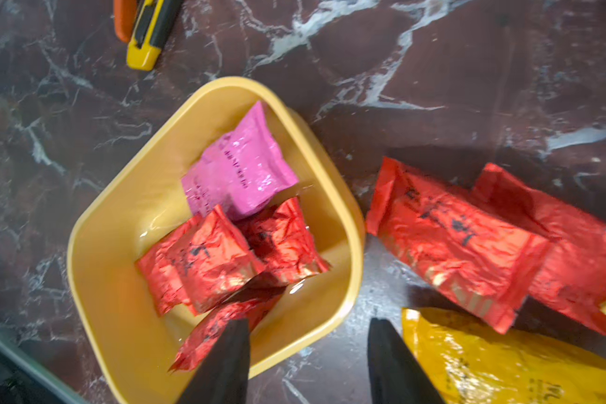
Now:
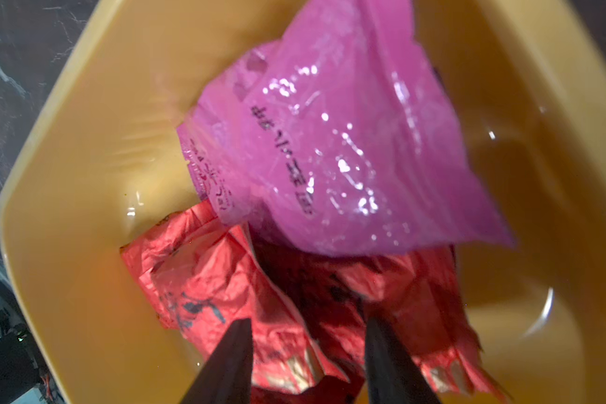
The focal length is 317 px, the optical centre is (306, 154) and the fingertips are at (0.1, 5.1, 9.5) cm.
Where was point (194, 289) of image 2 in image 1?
[197, 239]
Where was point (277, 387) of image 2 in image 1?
[234, 286]
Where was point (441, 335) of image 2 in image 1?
[304, 246]
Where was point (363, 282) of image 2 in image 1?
[271, 225]
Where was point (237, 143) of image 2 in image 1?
[218, 169]
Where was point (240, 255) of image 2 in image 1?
[218, 219]
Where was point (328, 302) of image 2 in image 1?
[258, 242]
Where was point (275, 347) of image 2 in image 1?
[234, 264]
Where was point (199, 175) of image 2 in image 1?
[195, 198]
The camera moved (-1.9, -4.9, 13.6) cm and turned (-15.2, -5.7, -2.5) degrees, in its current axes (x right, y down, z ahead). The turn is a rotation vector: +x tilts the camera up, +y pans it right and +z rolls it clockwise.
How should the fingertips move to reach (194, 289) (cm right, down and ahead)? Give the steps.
Same point in image 1: (197, 239)
Lens distortion: small
With the camera's turn undone = (197, 239) rotated by (15.2, 5.7, 2.5) degrees = (233, 148)
Parallax in y = 148 - 289 = -141 px
Pixels from centre = 148 - 154 = -6 px
Depth = (focal length * move down - pixels from centre * move ahead) / parallax = (317 * (-4.9) - (-6) * 13.6) / (-141) = (-1553.3 - (-81.6)) / (-141) = -1471.7 / (-141) = 10.4 cm
Right of the camera ≈ -3.7 cm
Down from the camera ≈ 4.1 cm
Offset = (right, down, depth) - fingertips = (-3.7, 4.1, 10.4) - (0.1, 5.1, 9.5) = (-3.8, -1.0, 0.9) cm
Between the fingers? maybe
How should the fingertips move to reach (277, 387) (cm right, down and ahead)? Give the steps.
Same point in image 1: (234, 286)
Lens distortion: small
With the camera's turn undone = (234, 286) rotated by (15.2, 5.7, 2.5) degrees = (267, 192)
Parallax in y = 192 - 387 = -195 px
Pixels from centre = 192 - 154 = 38 px
Depth = (focal length * move down - pixels from centre * move ahead) / parallax = (317 * (-4.9) - 38 * 13.6) / (-195) = (-1553.3 - 516.8) / (-195) = -2070.1 / (-195) = 10.6 cm
Right of the camera ≈ -1.0 cm
Down from the camera ≈ 7.3 cm
Offset = (right, down, depth) - fingertips = (-1.0, 7.3, 10.6) - (0.1, 5.1, 9.5) = (-1.1, 2.2, 1.1) cm
Between the fingers? no
